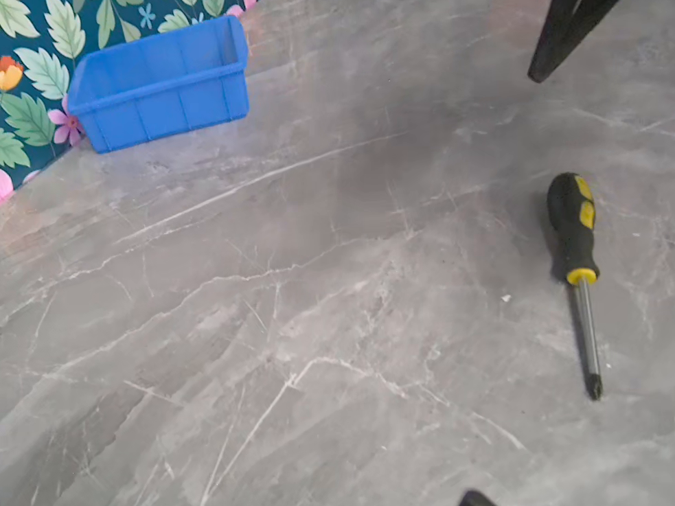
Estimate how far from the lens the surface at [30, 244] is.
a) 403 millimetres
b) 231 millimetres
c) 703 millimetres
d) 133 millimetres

a

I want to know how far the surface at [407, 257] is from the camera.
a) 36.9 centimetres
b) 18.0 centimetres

a

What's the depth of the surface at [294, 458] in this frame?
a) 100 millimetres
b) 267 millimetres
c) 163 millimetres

b

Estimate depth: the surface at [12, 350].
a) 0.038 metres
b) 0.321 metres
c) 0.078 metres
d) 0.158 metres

b

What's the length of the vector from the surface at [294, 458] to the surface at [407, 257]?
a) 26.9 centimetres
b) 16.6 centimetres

b

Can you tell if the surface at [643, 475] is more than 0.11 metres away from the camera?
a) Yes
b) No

a

